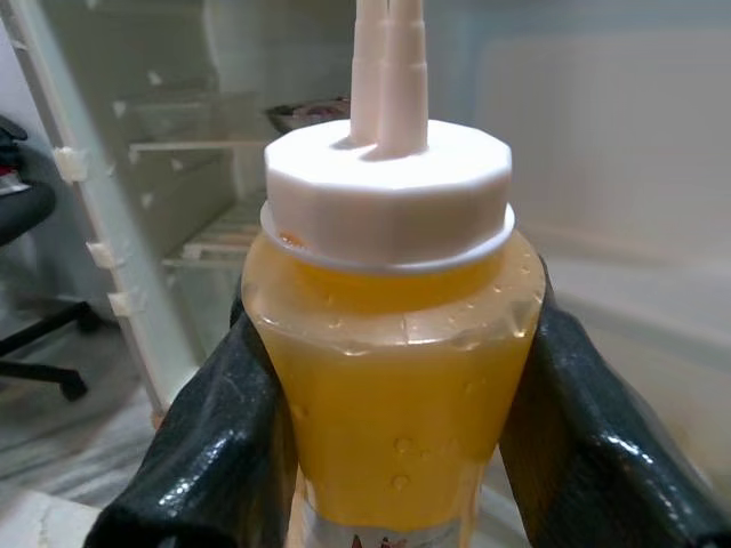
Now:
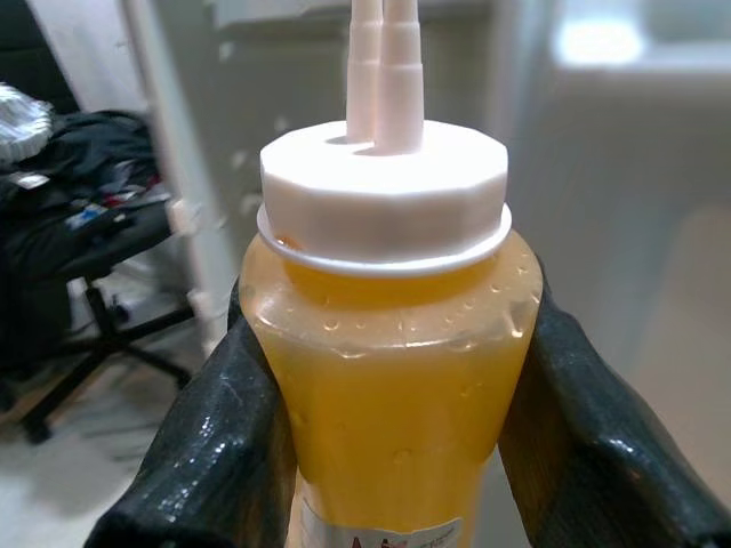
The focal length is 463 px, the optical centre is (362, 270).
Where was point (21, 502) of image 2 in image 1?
out of view
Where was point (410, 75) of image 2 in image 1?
moved
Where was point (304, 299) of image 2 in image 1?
moved
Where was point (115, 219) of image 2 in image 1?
out of view
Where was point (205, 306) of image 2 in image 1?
[105, 254]
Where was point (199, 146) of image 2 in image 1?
[78, 91]
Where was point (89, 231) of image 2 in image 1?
out of view
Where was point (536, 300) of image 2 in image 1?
on the gripper
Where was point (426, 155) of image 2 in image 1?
on the gripper
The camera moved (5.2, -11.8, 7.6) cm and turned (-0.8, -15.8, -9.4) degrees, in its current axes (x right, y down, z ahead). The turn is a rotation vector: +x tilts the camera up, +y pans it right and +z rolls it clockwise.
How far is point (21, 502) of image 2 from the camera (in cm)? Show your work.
Match in image 1: out of view, so can't triangulate
Depth ~ 92.2 cm
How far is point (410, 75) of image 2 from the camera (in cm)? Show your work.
Match in image 1: it moved, so can't triangulate
Depth ~ 5.8 cm
